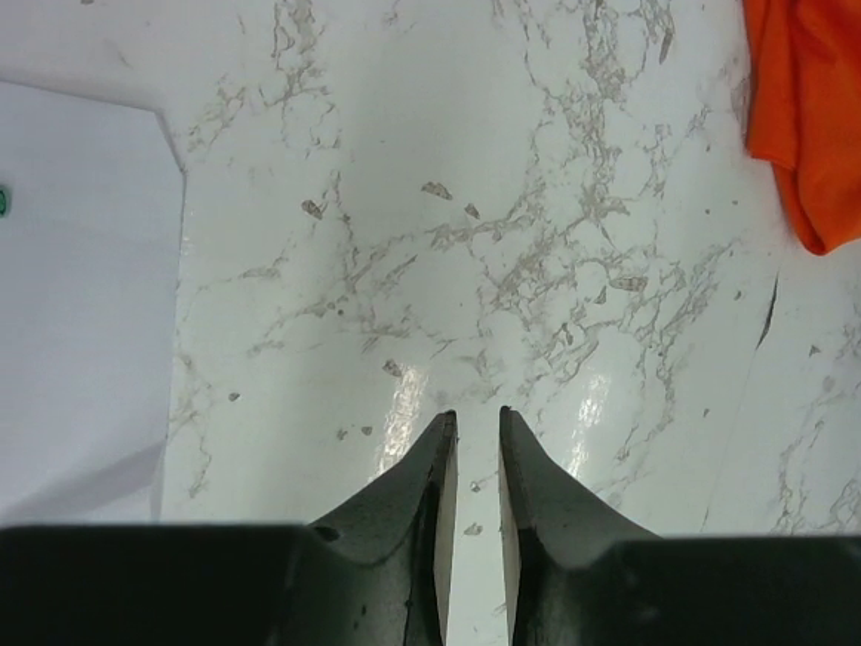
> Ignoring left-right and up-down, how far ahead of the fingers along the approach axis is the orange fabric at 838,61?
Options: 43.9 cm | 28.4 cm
28.4 cm
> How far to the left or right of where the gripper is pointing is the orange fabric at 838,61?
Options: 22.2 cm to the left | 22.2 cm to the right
22.2 cm to the right
